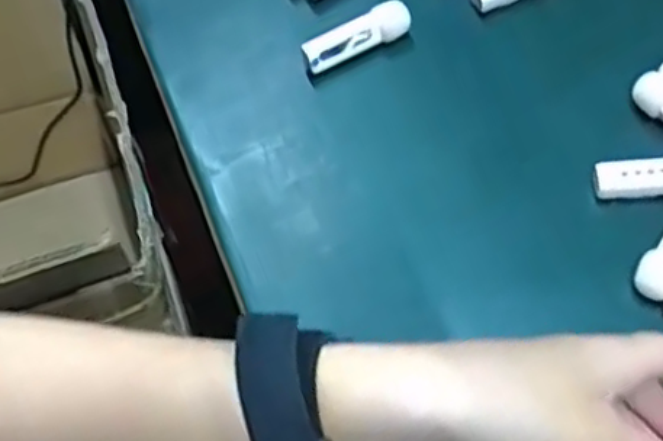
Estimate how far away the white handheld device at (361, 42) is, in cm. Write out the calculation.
Opposite edges: (304, 60), (410, 13)
Actual size ≈ 6.4 cm
Apparent size = √((410 − 304)² + (60 − 13)²) = 116 px
Focal length ≈ 860 px
Depth = focal length × actual size ÷ apparent size = 860 × 6.4 ÷ 116 = 47.4 cm
